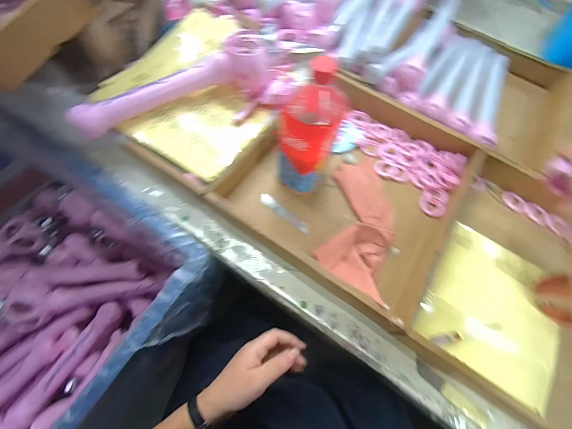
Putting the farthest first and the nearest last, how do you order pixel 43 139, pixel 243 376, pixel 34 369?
pixel 34 369, pixel 43 139, pixel 243 376

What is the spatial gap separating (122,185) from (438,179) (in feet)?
1.809

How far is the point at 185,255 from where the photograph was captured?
405 mm

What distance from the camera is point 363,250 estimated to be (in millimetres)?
430

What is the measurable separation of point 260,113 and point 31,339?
681mm

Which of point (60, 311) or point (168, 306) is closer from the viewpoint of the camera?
point (168, 306)

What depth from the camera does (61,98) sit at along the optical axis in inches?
16.77

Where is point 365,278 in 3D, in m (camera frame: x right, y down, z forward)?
(0.117, 0.094, 0.396)

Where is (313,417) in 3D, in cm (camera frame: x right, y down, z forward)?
(4.0, 29.6, 39.1)

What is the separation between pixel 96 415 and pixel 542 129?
0.888 metres

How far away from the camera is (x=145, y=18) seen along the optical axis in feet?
1.579

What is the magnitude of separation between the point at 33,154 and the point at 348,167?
0.642 meters

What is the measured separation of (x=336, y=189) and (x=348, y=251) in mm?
121

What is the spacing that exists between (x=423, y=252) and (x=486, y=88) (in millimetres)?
426

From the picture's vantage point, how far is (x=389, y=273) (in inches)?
17.03

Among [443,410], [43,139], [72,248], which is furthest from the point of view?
[72,248]

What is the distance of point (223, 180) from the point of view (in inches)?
17.01

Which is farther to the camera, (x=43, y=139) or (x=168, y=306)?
(x=43, y=139)

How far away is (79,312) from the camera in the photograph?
0.618 metres

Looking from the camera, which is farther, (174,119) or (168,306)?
(174,119)

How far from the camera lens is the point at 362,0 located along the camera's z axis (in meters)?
0.609

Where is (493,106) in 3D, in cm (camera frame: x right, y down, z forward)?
(43.2, -22.4, 55.8)

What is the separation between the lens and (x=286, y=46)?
21.29 inches
